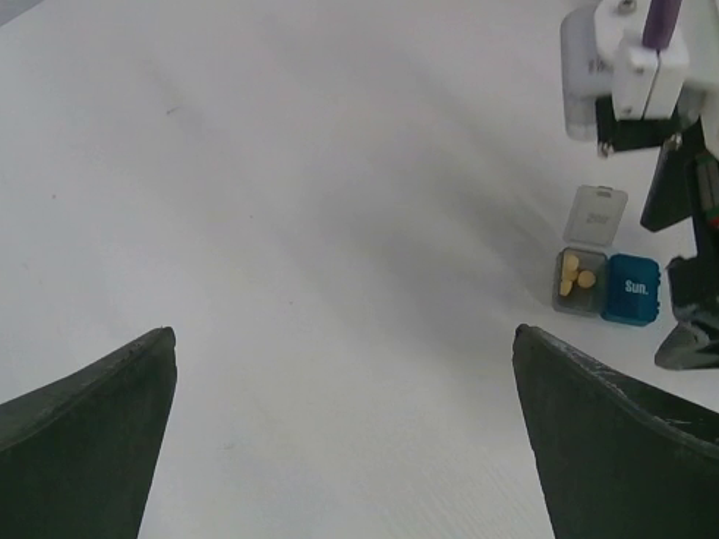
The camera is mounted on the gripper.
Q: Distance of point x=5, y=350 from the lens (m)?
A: 0.37 m
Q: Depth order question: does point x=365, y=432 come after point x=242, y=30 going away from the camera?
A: nope
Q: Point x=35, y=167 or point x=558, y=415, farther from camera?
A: point x=35, y=167
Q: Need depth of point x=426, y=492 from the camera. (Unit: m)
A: 0.32 m
